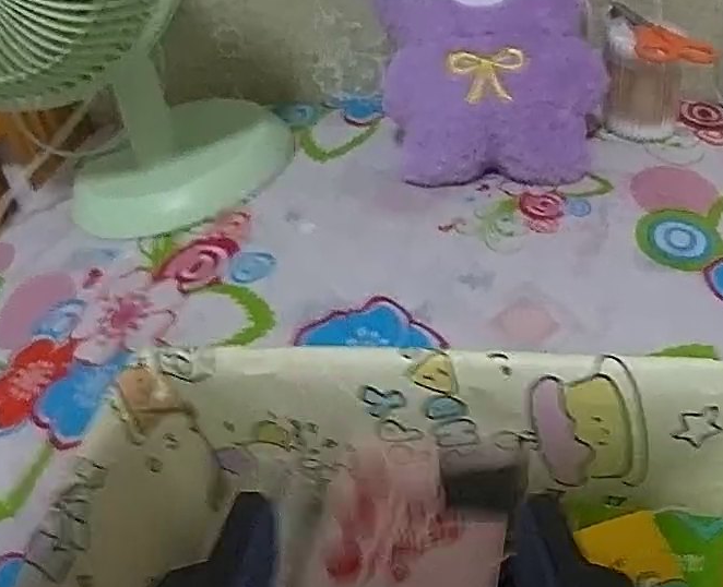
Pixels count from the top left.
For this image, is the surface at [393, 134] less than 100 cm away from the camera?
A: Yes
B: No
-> A
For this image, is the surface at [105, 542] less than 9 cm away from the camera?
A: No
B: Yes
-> A
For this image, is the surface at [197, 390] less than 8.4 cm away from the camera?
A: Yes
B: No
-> B
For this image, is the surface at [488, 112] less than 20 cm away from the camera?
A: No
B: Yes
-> A
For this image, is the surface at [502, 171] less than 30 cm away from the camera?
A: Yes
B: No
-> B
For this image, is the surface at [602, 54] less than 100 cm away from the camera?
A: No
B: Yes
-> B
